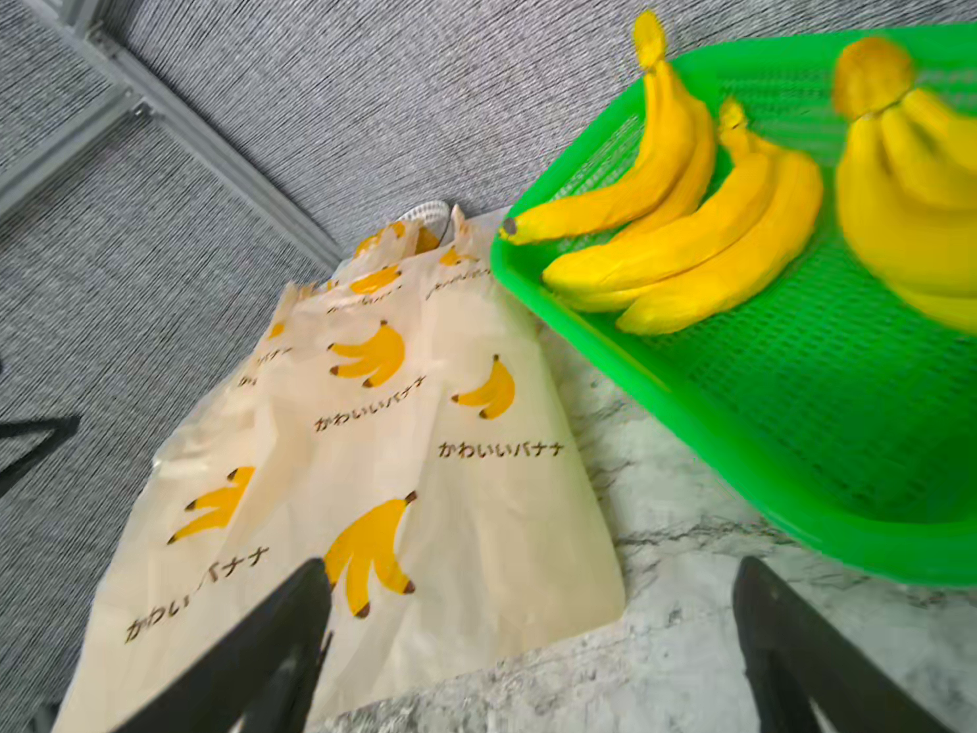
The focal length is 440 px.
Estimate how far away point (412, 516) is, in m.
0.27
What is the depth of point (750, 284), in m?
0.30
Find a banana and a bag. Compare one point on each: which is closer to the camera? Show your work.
Banana: pixel (361, 549), depth ≈ 26.5 cm
Bag: pixel (379, 450), depth ≈ 31.5 cm
Depths: 26.5 < 31.5
Closer: banana
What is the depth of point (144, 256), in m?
0.72
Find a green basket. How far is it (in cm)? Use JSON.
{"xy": [945, 455], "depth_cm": 22.2}
